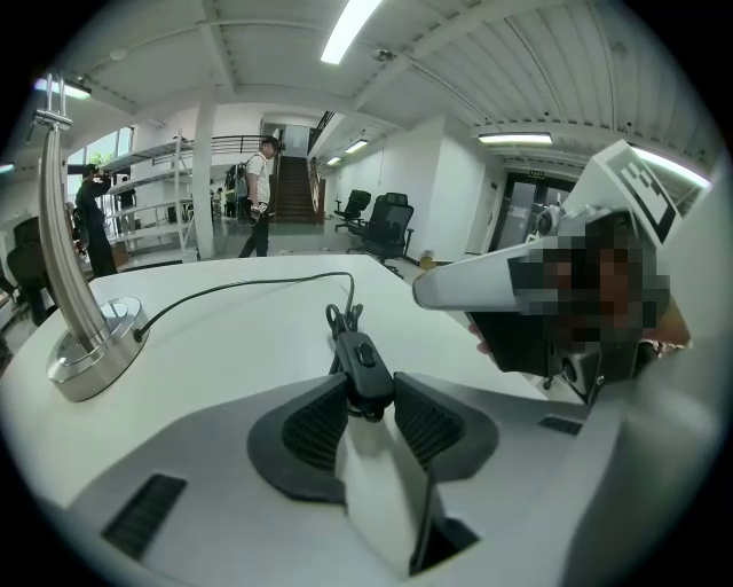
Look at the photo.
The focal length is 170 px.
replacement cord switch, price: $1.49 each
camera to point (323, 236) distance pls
3429 mm.
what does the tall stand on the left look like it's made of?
it looks like it's made of shiny metal.
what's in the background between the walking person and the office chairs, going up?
a staircase
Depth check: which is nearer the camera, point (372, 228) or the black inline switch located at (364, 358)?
The black inline switch located at (364, 358).
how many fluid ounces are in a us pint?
there are 16 fluid ounces in a us pint.
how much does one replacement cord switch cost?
one costs $1.49.
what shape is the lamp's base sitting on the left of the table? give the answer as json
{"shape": "round"}
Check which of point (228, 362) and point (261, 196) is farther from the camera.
Point (261, 196).
